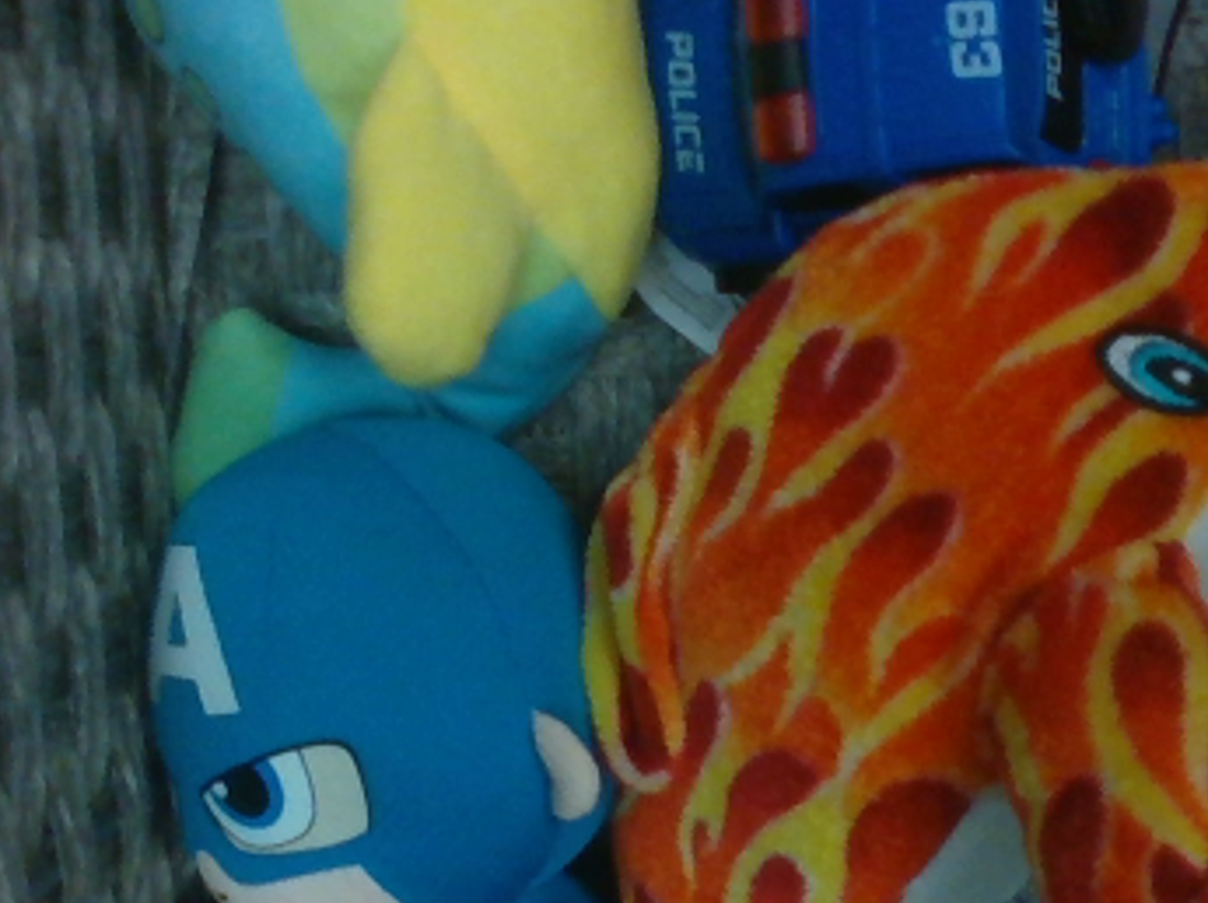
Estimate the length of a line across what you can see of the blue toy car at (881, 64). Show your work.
Physical size ≈ 8.4 cm
Opposite edges: (656, 104), (1149, 18)
Size in the image = √((1149 - 656)² + (104 - 18)²) = 500 px
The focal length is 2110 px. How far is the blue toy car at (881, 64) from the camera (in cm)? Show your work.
Depth = focal length · physical size / size in the image = 2110 · 8.4 / 500 = 35.4 cm
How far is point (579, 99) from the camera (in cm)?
35.3
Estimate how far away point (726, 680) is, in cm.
34.7
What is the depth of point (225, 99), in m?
0.37
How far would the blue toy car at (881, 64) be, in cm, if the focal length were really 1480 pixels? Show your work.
Depth = focal length · physical size / size in the image = 1480 · 8.4 / 500 = 24.9 cm
